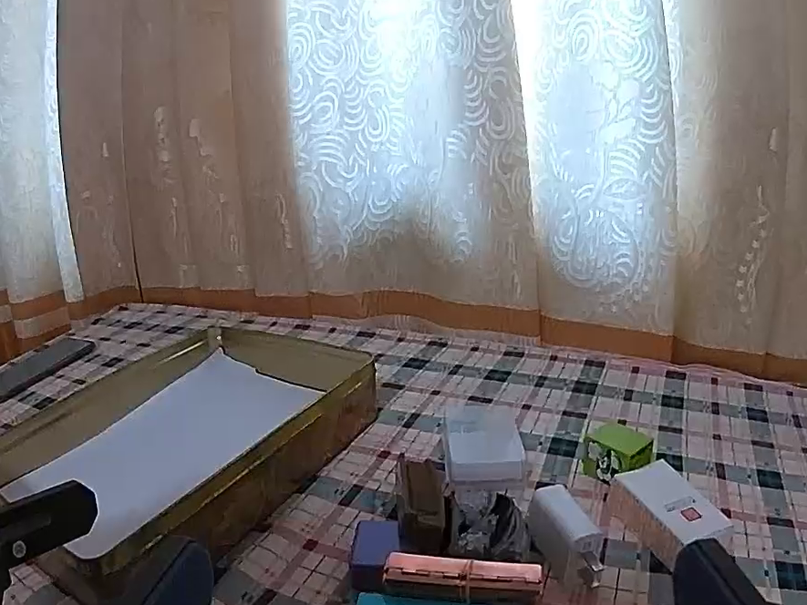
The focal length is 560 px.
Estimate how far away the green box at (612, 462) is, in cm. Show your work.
Real size ≈ 4.1 cm
Endpoints: (604, 482), (627, 428)
Size in the image = √((627 − 604)² + (482 − 428)²) = 59 px
Distance = focal length × real size / size in the image = 560 × 4.1 / 59 = 38.9 cm
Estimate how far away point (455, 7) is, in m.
0.459
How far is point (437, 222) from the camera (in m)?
0.595
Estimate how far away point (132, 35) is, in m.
0.569
